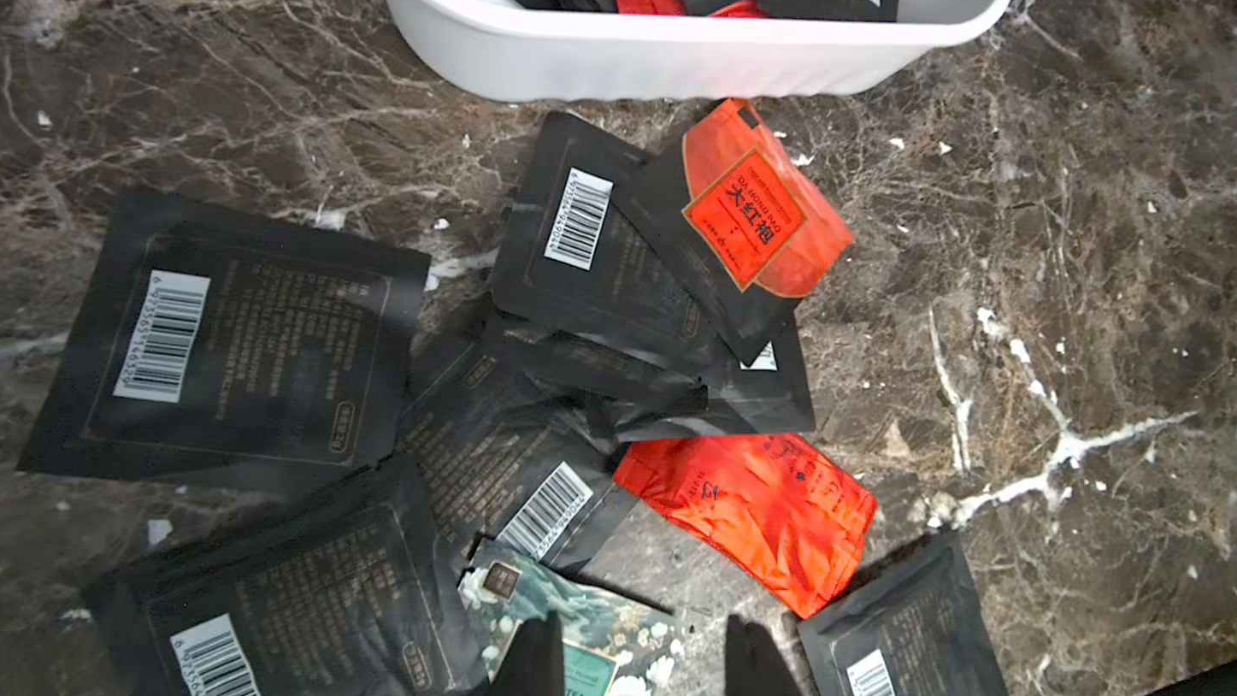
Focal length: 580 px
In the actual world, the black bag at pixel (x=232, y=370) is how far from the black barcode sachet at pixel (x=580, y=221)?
11.5 cm.
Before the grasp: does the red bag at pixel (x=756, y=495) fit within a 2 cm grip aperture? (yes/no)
No.
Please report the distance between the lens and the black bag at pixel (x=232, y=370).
17.2 cm.
